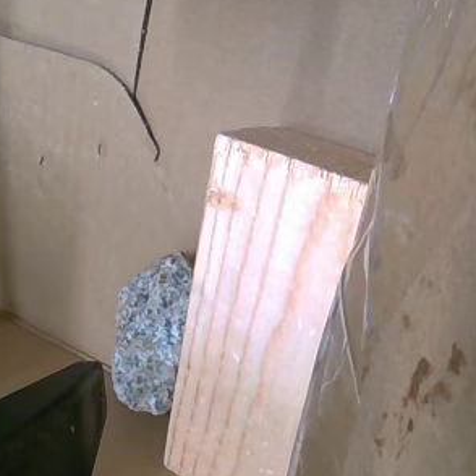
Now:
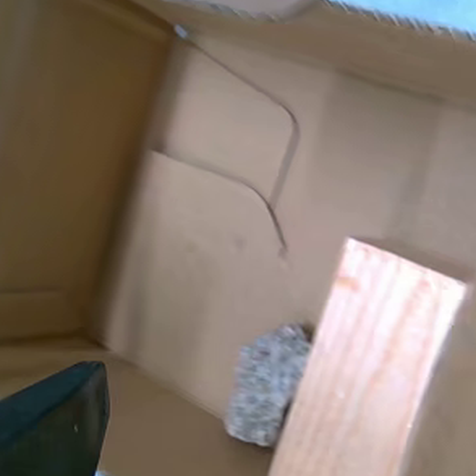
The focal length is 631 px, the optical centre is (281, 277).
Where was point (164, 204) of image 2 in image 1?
[2, 102]
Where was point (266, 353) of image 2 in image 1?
[145, 297]
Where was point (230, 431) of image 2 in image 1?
[118, 396]
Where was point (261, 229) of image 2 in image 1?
[126, 125]
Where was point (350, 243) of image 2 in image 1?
[221, 143]
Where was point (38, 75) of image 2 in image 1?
out of view
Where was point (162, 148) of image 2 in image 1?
out of view
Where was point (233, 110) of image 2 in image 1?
out of view
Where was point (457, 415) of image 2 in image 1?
out of view
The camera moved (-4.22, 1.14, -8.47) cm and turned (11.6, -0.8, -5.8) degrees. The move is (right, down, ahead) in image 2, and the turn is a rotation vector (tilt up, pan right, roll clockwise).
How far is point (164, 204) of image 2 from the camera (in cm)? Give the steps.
In image 1: (2, 102)
Lens distortion: small
Without the rotation = (2, 102) rotated by (-11.6, 0.8, 5.8) degrees = (35, 209)
Shift in x = 35 - 164 = -129 px
Pixels from centre = 35 - 281 = -246 px
Depth = (focal length * move right - pixels from centre * move ahead) / shift = (631 * (-4.22) - (-246) * (-8.47)) / (-129) = (-2662.82 - 2083.62) / (-129) = -4746.44 / (-129) = 36.8 cm
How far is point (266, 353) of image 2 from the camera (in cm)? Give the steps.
In image 1: (145, 297)
Lens distortion: small
Without the rotation = (145, 297) rotated by (-11.6, 0.8, 5.8) degrees = (143, 413)
Shift in x = 143 - 266 = -123 px
Pixels from centre = 143 - 281 = -138 px
Depth = (focal length * move right - pixels from centre * move ahead) / shift = (631 * (-4.22) - (-138) * (-8.47)) / (-123) = (-2662.82 - 1168.86) / (-123) = -3831.68 / (-123) = 31.2 cm
